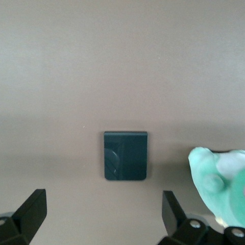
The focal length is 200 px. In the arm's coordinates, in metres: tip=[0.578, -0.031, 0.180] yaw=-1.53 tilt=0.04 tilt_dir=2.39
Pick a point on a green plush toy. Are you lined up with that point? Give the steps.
Green plush toy: at (241, 189)
Spot straight below the gripper: (114, 145)
Offset right in the image ~ 0.138 m
Offset up in the image ~ -0.017 m
Image right, in the arm's axes = (cos(yaw), sin(yaw)) = (cos(-1.53), sin(-1.53)) = (0.041, -0.999)
Image up, in the arm's axes = (-sin(yaw), cos(yaw)) = (0.999, 0.041)
Move = offset right * image right + offset up * image up = 0.138 * (0.041, -0.999) + (-0.017) * (0.999, 0.041) = (-0.011, -0.139) m
New position = tip + move = (0.578, -0.031) + (-0.011, -0.139) = (0.567, -0.170) m
Length of the move = sqrt((-0.011)**2 + (-0.139)**2) = 0.139 m
Lined up (within 0.02 m)? 0.139 >= 0.02, so no
